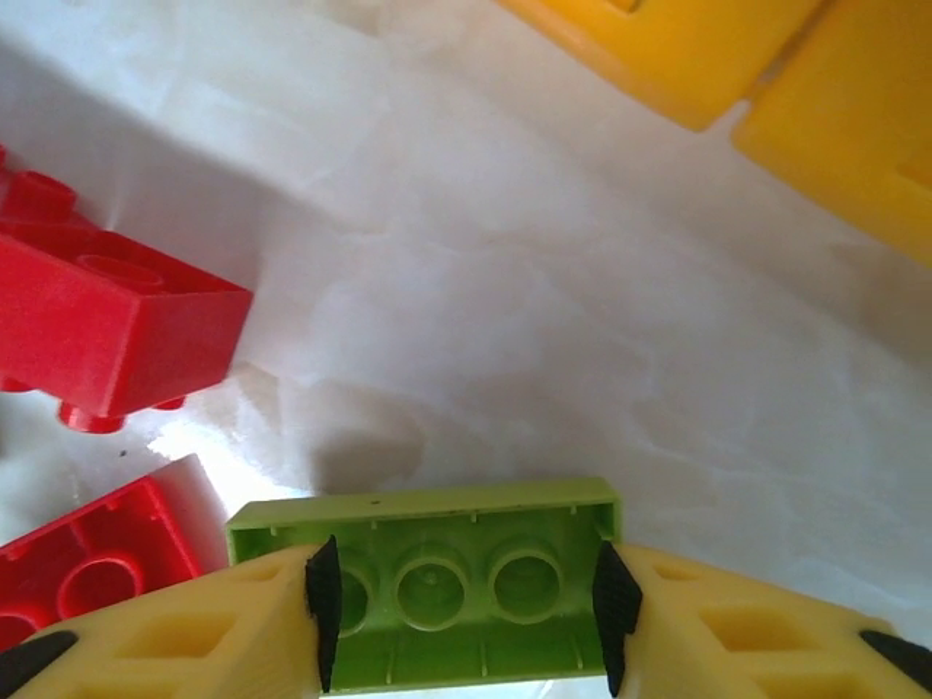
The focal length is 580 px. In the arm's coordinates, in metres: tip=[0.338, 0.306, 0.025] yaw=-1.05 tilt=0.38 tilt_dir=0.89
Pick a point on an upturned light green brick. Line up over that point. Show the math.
Upturned light green brick: pixel (439, 526)
Spot straight below the gripper: (473, 559)
Error right in the image ≈ -0.006 m
Error up in the image ≈ 0.005 m
Image right, in the arm's axes = (cos(yaw), sin(yaw)) = (cos(-1.05), sin(-1.05)) = (0.498, -0.867)
Image up, in the arm's axes = (-sin(yaw), cos(yaw)) = (0.867, 0.498)
Move = error right × image right + error up × image up = -0.006 × (0.498, -0.867) + 0.005 × (0.867, 0.498) = (0.001, 0.008) m
Goal = tip + move = (0.338, 0.306) + (0.001, 0.008) = (0.339, 0.314) m
Length of the move = √(0.001² + 0.008²) = 0.008 m
Lined up already (within 0.02 m)? 0.008 < 0.02, so yes
